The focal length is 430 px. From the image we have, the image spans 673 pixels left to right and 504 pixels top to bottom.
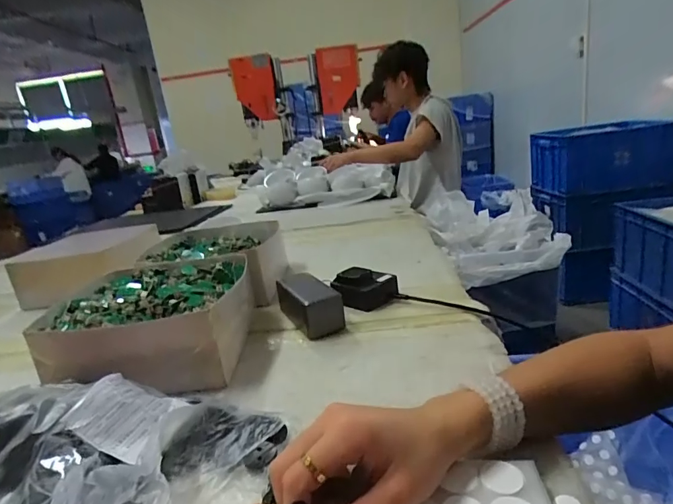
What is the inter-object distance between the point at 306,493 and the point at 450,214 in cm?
131.6

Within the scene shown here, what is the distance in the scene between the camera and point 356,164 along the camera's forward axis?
5.085 feet

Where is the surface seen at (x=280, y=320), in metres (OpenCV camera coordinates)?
(-0.081, 0.099, 0.617)

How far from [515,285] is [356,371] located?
0.971 meters

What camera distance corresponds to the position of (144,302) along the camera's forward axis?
0.500 metres

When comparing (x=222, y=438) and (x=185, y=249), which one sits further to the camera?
(x=185, y=249)

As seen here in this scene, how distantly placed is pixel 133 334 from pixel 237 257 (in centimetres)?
20.4

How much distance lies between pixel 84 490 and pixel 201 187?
5.599 ft

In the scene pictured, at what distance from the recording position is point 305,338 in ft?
1.799

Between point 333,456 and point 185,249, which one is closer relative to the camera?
point 333,456

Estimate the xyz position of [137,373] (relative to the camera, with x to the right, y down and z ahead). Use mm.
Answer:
(-211, 129, 456)

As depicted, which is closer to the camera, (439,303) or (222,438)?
(222,438)

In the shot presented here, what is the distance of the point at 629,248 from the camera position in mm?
1613

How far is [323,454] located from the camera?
251mm

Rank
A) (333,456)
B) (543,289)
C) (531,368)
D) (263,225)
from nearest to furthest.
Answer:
(333,456) → (531,368) → (263,225) → (543,289)

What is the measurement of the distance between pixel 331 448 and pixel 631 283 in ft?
5.694

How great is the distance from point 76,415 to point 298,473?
22.2 centimetres

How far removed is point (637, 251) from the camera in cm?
158.0

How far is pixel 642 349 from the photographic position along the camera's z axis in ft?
1.119

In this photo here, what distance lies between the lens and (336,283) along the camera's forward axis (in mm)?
631

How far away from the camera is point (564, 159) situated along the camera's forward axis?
2044mm

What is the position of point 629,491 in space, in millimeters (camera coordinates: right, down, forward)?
(484, 395, 711)

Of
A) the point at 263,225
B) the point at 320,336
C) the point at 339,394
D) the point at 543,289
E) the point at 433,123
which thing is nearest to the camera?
the point at 339,394
